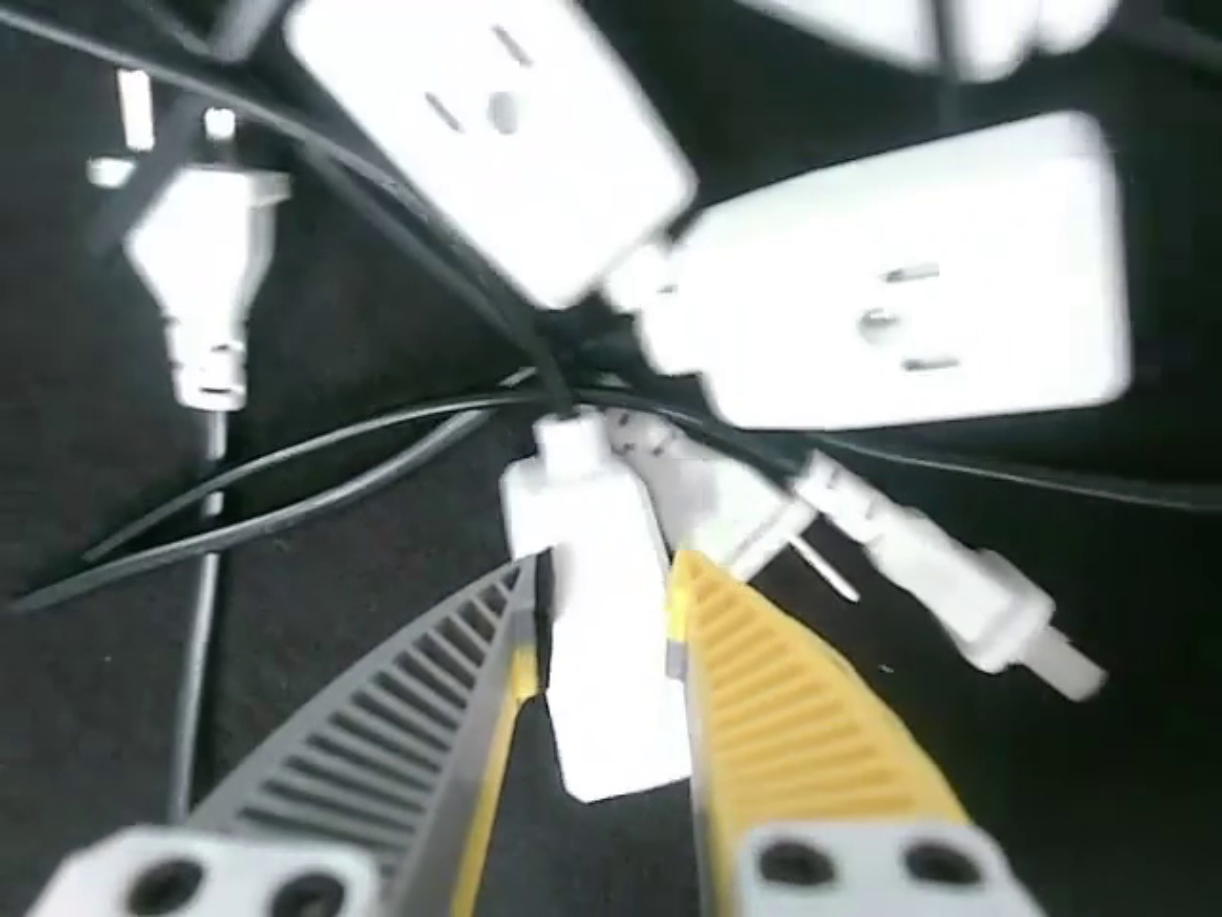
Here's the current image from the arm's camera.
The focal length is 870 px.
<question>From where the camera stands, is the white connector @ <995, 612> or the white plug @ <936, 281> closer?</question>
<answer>The white plug</answer>
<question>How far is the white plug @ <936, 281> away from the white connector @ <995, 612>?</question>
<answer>6.5 cm</answer>
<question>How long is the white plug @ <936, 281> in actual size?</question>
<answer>6.3 cm</answer>
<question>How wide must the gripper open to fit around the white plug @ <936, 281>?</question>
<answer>3.5 cm</answer>
